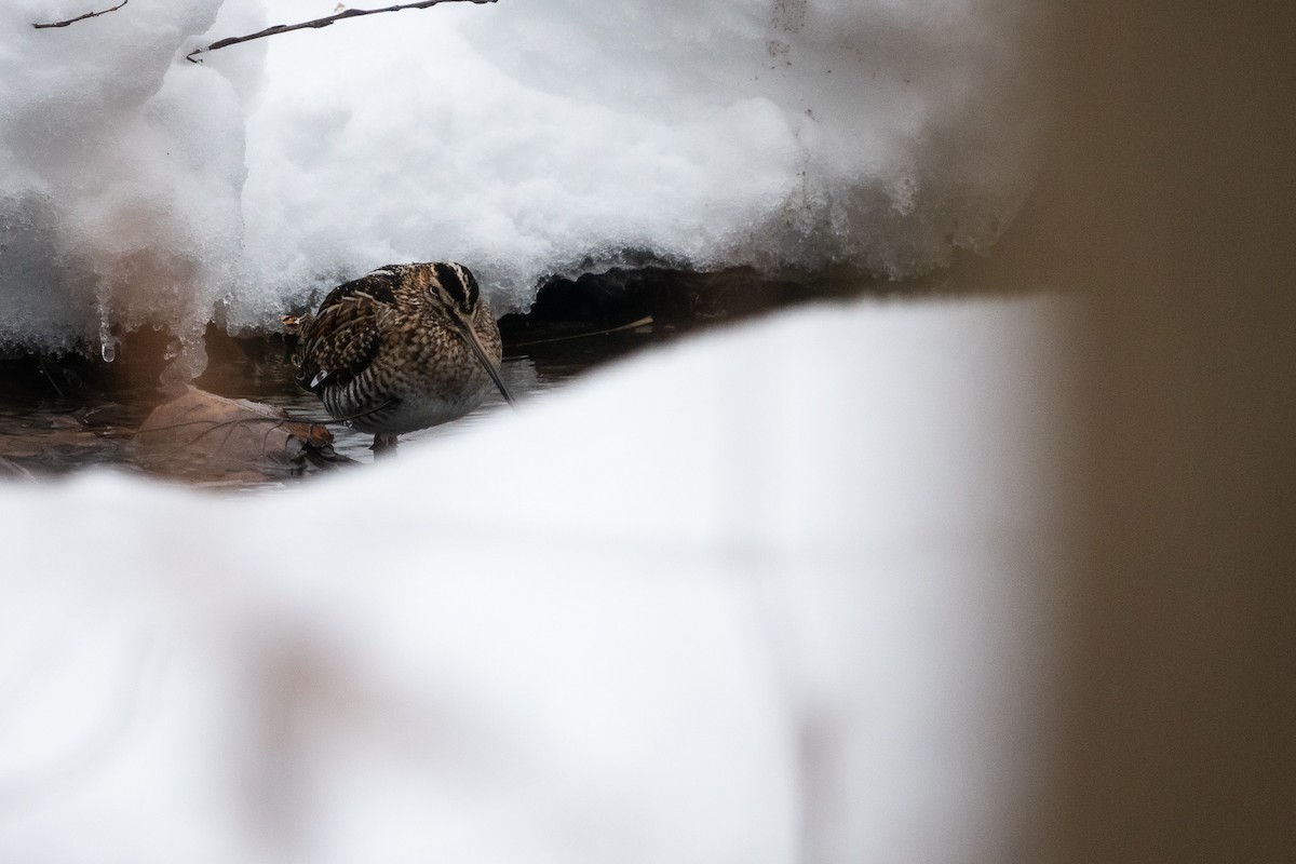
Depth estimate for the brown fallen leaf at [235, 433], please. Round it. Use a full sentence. Along the camera's viewing axis, the brown fallen leaf at [235, 433] is 75 centimeters out.
